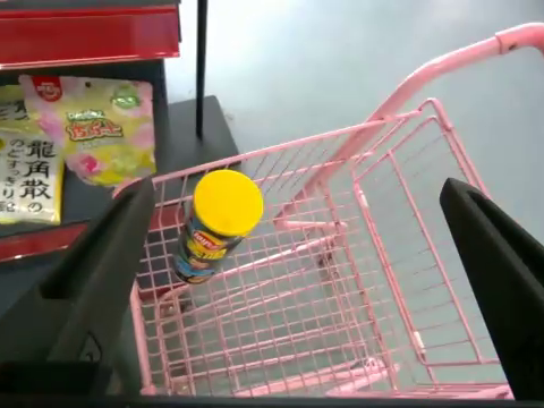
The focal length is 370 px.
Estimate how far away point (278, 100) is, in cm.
145.6
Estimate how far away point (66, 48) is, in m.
0.278
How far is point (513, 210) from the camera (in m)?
1.501
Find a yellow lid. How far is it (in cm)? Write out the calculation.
Pixel: (227, 196)
Edge pixels: (194, 203), (262, 203)
Apparent span = 262 − 194 = 68 px
Physical span ≈ 6.5 cm
Distance = focal length × physical span ÷ apparent span = 370 × 6.5 ÷ 68 = 35.4 cm
